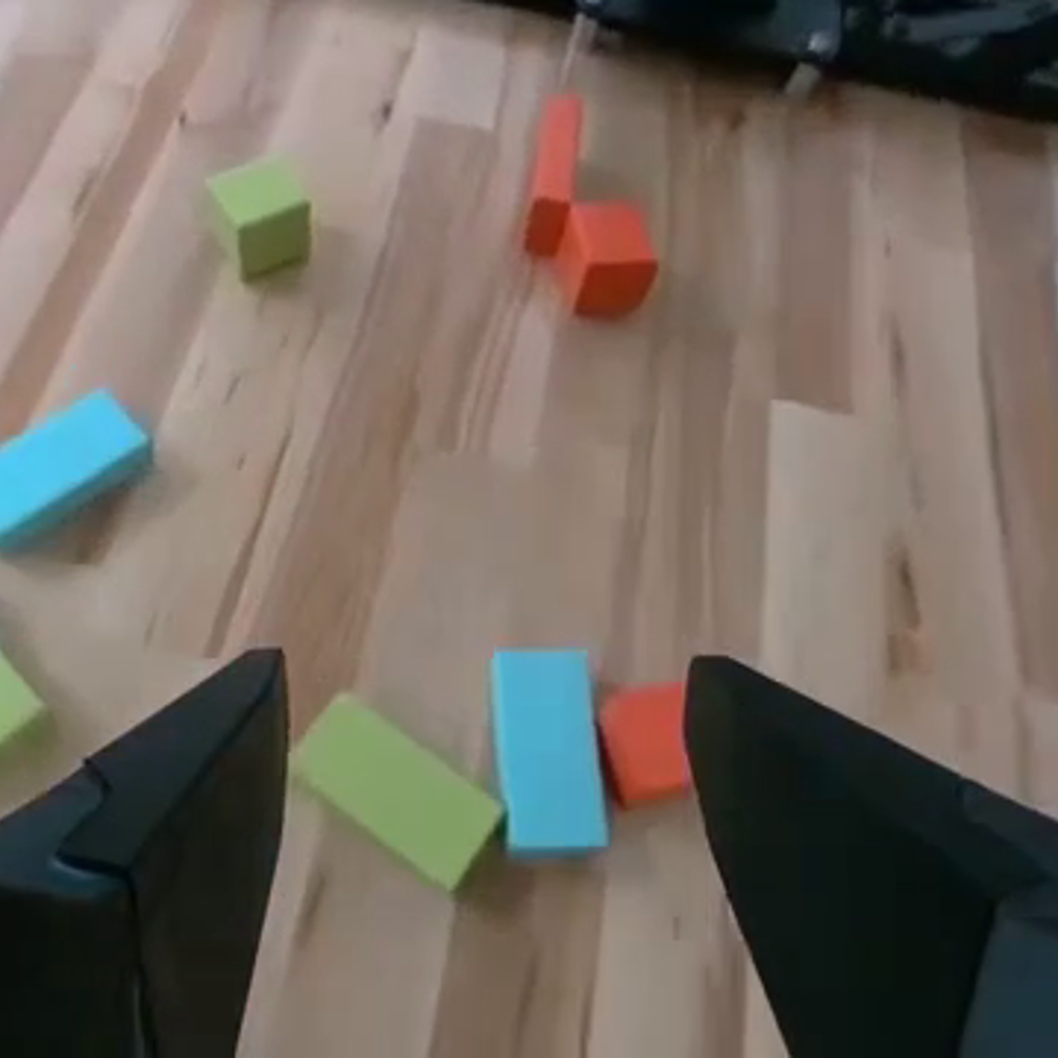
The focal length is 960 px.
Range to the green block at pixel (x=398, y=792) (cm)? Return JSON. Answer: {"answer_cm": 27.9}
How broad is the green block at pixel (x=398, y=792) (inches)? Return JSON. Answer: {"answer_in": 1.2}
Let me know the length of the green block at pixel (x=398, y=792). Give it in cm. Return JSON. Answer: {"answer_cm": 6.1}
